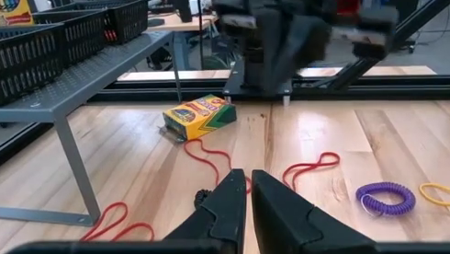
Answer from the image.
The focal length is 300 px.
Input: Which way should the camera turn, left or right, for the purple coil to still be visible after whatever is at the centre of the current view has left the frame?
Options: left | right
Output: right
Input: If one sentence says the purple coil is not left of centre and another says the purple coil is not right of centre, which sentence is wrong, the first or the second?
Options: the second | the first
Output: the second
